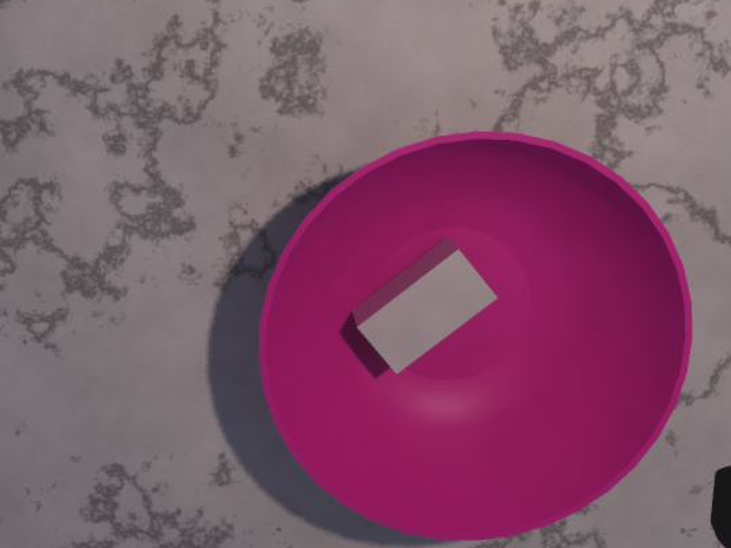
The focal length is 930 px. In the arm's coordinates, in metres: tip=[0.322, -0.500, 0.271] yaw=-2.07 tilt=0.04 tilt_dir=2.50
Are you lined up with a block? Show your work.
Block: pixel (422, 305)
Going straight down, the gripper lands at: (287, 157)
Offset right in the image ≈ 0.060 m
Offset up in the image ≈ -0.063 m
Image right, in the arm's axes = (cos(yaw), sin(yaw)) = (cos(-2.07), sin(-2.07)) = (-0.479, -0.878)
Image up, in the arm's axes = (-sin(yaw), cos(yaw)) = (0.878, -0.479)
Move = offset right × image right + offset up × image up = 0.060 × (-0.479, -0.878) + (-0.063) × (0.878, -0.479) = (-0.084, -0.023) m
Goal = tip + move = (0.322, -0.500) + (-0.084, -0.023) = (0.238, -0.523) m
Distance to move = √((-0.084)² + (-0.023)²) = 0.087 m
Lined up (within 0.02 m)? 0.087 ≥ 0.02, so no
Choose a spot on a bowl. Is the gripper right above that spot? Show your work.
Bowl: pixel (506, 375)
Going straight down, the gripper lands at: (287, 157)
Offset right in the image ≈ 0.106 m
Offset up in the image ≈ -0.105 m
Image right, in the arm's axes = (cos(yaw), sin(yaw)) = (cos(-2.07), sin(-2.07)) = (-0.479, -0.878)
Image up, in the arm's axes = (-sin(yaw), cos(yaw)) = (0.878, -0.479)
Move = offset right × image right + offset up × image up = 0.106 × (-0.479, -0.878) + (-0.105) × (0.878, -0.479) = (-0.143, -0.043) m
Goal = tip + move = (0.322, -0.500) + (-0.143, -0.043) = (0.179, -0.543) m
Distance to move = √((-0.143)² + (-0.043)²) = 0.149 m
Lined up (within 0.02 m)? 0.149 ≥ 0.02, so no
